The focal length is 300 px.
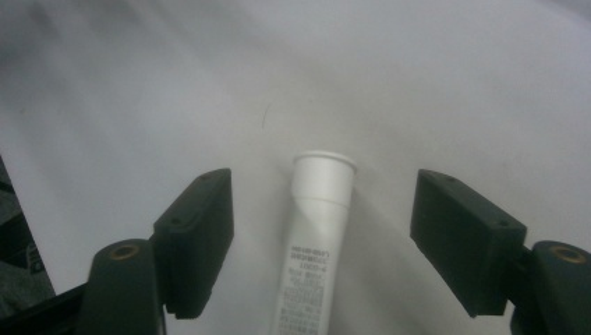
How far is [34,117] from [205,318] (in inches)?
5.79

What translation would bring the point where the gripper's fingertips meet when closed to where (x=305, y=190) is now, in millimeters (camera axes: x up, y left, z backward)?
(-2, 5, 0)

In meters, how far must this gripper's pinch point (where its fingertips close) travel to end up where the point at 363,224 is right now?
0.032

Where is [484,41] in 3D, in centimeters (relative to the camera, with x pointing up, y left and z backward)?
(6.6, -9.9, -15.8)

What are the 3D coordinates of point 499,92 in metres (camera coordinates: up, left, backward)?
(0.036, -0.100, -0.146)

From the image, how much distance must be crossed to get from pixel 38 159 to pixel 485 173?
0.219 m

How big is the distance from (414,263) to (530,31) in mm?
138

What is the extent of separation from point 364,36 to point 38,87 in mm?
189

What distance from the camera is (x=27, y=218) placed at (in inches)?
5.72

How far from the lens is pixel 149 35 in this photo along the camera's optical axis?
0.593 feet

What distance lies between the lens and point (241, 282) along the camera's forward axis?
0.126 meters

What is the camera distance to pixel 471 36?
160 millimetres

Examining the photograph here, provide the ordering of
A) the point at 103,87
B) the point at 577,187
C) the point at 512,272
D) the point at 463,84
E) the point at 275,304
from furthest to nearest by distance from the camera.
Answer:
the point at 103,87, the point at 463,84, the point at 577,187, the point at 275,304, the point at 512,272

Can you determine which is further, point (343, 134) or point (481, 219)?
point (343, 134)

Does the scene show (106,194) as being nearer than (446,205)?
No

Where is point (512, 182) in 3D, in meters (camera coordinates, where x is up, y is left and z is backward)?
(-0.006, -0.094, -0.130)

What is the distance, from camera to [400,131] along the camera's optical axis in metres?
0.144

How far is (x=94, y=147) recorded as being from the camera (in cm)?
15.6

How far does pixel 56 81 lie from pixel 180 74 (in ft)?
0.247

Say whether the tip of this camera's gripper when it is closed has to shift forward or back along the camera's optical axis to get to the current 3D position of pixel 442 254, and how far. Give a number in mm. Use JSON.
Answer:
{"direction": "back", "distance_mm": 30}

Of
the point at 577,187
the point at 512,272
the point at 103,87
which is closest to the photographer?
the point at 512,272

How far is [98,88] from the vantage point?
170 mm

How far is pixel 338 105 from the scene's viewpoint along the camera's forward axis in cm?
15.2

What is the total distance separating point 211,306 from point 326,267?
0.178 feet

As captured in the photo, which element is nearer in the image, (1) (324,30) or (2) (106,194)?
(2) (106,194)

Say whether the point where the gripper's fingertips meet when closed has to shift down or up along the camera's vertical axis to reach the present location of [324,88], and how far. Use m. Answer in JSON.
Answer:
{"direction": "up", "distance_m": 0.047}

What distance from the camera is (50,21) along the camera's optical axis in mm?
193
